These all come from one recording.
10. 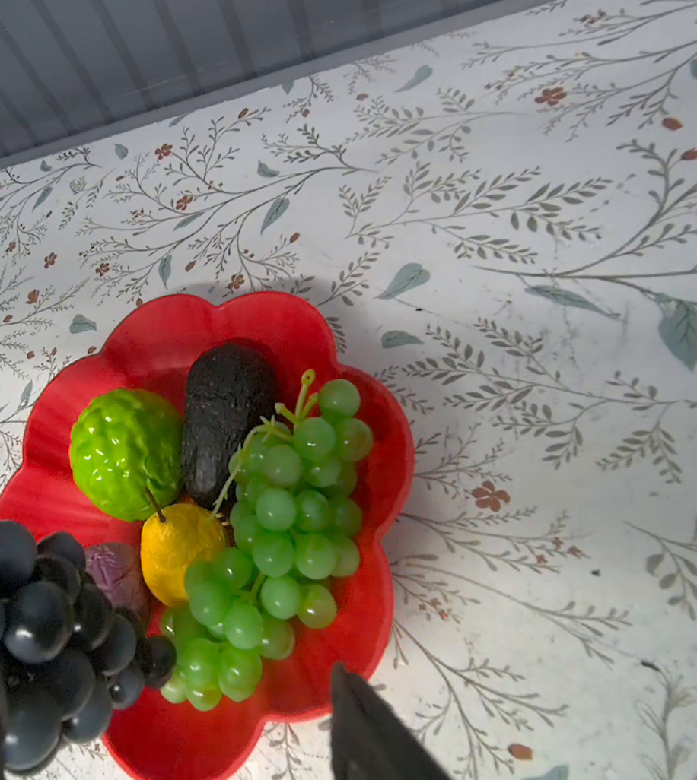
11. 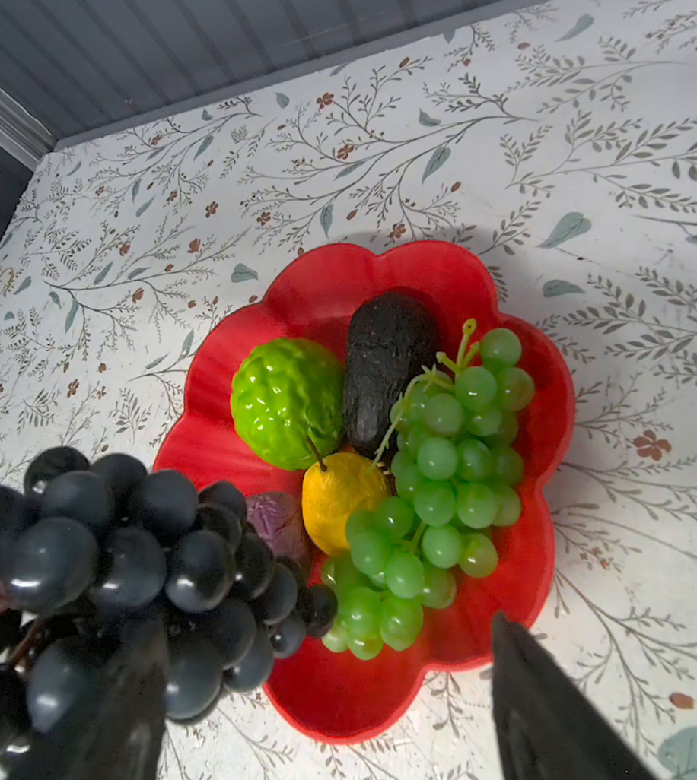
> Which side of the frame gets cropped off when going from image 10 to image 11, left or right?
right
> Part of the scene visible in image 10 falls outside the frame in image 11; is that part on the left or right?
right
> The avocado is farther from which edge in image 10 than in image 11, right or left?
right
